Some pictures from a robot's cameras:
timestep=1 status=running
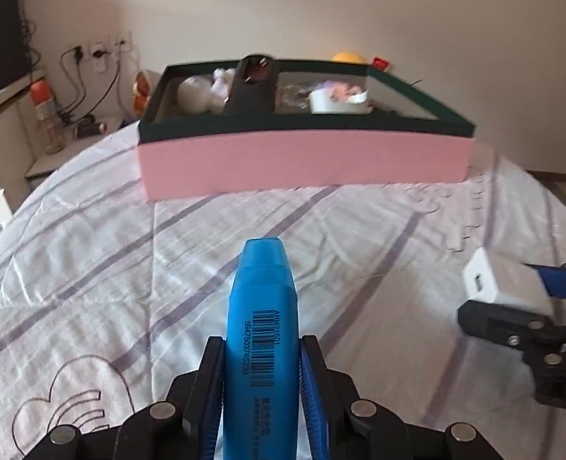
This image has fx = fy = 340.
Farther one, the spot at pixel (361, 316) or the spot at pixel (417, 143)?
The spot at pixel (417, 143) is the more distant one.
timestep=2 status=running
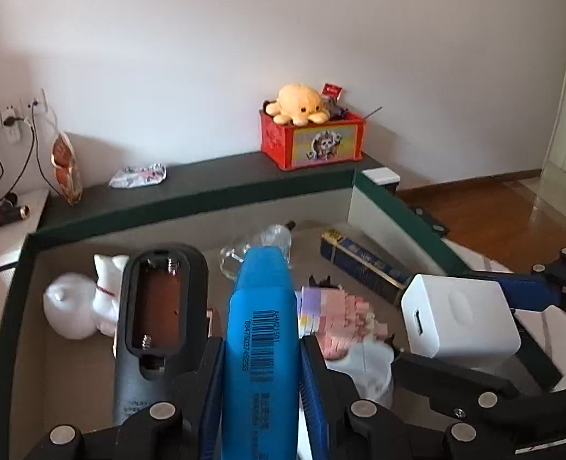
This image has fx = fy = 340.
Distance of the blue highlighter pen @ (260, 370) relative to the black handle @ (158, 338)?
Around 0.060 m, point to point.
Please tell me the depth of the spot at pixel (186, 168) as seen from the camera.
That's 1.106 m.
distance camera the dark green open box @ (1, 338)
About 0.126 m from the camera.
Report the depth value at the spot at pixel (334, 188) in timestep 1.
Close to 0.258 m.
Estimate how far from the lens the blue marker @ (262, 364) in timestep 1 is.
Close to 0.099 m.
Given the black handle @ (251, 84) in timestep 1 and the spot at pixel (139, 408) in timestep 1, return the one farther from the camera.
The black handle @ (251, 84) in timestep 1 is deeper.
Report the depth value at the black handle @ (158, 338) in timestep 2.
Looks like 0.135 m.
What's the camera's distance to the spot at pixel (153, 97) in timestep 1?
I'd estimate 0.265 m.
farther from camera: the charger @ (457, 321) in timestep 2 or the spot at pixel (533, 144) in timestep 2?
The spot at pixel (533, 144) in timestep 2 is further away.
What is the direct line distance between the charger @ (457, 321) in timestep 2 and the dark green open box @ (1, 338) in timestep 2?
My estimate is 0.225 m.
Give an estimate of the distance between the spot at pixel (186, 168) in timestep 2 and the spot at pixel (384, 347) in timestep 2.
1.072 m
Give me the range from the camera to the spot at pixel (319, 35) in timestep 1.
Estimated at 1.205 m.
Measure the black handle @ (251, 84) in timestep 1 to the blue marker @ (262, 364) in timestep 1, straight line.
Estimated: 0.259 m.
